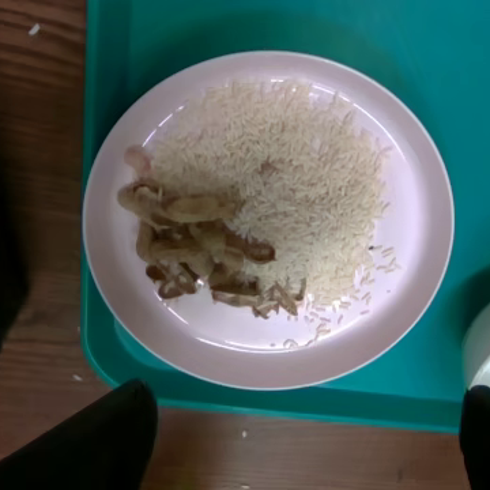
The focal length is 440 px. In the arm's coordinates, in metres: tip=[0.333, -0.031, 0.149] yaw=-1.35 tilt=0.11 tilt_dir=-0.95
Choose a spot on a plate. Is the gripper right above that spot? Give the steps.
Plate: at (418, 178)
Spot straight below the gripper: (281, 205)
Error right in the image ≈ 0.069 m
Error up in the image ≈ 0.011 m
Image right, in the arm's axes = (cos(yaw), sin(yaw)) = (cos(-1.35), sin(-1.35)) = (0.219, -0.976)
Image up, in the arm's axes = (-sin(yaw), cos(yaw)) = (0.976, 0.219)
Move = error right * image right + error up * image up = 0.069 * (0.219, -0.976) + 0.011 * (0.976, 0.219) = (0.026, -0.065) m
Goal = tip + move = (0.333, -0.031) + (0.026, -0.065) = (0.359, -0.096) m
Length of the move = sqrt(0.026^2 + (-0.065)^2) = 0.070 m
Lined up (within 0.02 m)? 0.070 >= 0.02, so no
